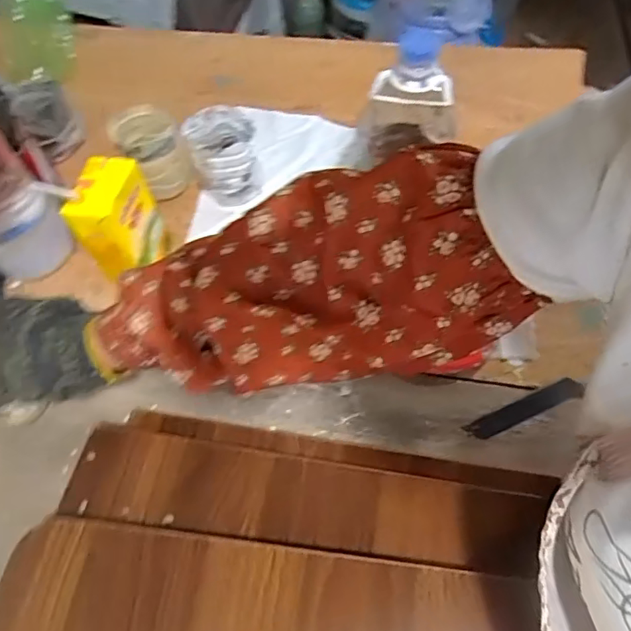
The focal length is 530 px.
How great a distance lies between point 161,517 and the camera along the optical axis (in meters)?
0.361

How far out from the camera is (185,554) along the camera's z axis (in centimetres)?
33.3

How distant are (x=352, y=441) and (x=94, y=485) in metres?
0.189

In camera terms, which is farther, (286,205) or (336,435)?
(336,435)

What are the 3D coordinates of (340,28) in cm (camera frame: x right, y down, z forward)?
(8.7, -100.6, 186.6)

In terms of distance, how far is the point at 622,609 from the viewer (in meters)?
0.221

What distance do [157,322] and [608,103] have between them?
9.94 inches

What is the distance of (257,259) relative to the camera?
304 millimetres

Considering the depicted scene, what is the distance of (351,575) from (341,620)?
0.96 inches

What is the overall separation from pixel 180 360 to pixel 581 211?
232 millimetres

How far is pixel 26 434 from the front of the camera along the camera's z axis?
43.0 cm

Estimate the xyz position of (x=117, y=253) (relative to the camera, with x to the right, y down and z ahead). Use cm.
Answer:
(-16.6, -5.2, 44.7)

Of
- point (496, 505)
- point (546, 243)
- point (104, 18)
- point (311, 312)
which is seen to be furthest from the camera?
point (104, 18)

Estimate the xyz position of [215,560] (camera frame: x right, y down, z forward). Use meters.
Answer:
(-0.062, 0.153, 0.330)

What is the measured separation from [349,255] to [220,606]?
223mm

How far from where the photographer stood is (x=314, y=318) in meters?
0.287

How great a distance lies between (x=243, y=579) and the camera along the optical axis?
1.061 ft

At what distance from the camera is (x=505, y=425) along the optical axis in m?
0.409

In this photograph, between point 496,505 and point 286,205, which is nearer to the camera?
point 286,205

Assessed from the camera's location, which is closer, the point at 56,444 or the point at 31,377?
the point at 31,377

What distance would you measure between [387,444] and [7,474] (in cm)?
29.8

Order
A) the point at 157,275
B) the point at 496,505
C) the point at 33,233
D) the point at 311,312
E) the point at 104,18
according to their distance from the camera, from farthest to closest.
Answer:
the point at 104,18 → the point at 33,233 → the point at 496,505 → the point at 157,275 → the point at 311,312

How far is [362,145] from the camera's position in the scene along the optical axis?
0.582 meters
